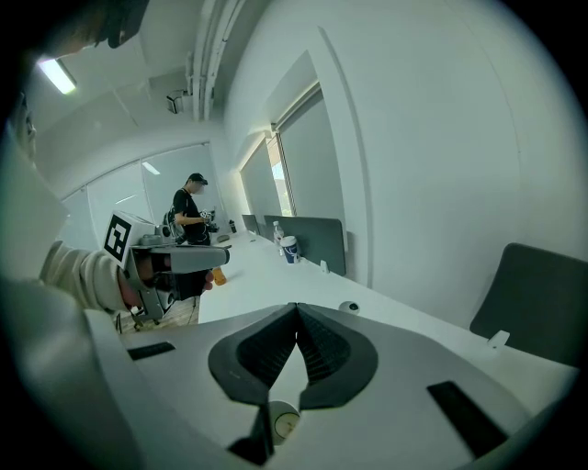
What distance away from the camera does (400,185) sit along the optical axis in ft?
1.14

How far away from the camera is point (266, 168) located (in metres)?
1.29

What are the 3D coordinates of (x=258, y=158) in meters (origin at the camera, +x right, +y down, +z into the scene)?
(-0.427, -0.852, 1.387)

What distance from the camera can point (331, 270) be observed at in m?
0.59

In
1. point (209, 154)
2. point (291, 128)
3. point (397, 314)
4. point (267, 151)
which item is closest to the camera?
point (397, 314)

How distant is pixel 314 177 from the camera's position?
2.930 ft

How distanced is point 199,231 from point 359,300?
1719mm

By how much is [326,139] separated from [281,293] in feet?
2.76

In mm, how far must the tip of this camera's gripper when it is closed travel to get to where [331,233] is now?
434

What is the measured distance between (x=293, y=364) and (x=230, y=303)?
383mm

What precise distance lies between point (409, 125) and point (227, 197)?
242.9 cm

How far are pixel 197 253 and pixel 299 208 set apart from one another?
41.02 inches

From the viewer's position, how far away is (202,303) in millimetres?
542

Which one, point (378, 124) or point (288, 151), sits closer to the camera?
point (378, 124)

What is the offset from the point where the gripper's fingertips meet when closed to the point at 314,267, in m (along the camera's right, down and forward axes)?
(0.093, 0.108, 0.576)

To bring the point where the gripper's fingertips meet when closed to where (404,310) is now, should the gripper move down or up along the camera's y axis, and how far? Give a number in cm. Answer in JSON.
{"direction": "down", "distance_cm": 17.2}

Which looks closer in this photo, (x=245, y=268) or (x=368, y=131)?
(x=368, y=131)

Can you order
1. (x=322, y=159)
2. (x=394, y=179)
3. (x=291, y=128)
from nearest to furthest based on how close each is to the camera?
(x=394, y=179) → (x=322, y=159) → (x=291, y=128)

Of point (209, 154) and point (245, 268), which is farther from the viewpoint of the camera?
point (209, 154)

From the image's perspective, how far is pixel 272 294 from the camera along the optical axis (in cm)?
54.8

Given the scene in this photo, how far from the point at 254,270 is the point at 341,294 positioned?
20.05 inches

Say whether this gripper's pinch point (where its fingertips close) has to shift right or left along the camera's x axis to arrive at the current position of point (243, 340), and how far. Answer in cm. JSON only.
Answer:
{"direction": "left", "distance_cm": 1.9}

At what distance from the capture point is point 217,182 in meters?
2.03

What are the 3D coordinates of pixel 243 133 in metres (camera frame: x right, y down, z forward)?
(-0.526, -1.004, 1.137)

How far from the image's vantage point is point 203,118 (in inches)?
66.22

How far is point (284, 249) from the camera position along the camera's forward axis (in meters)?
0.73

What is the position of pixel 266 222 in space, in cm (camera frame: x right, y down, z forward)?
(-25.0, -10.6, 111.8)
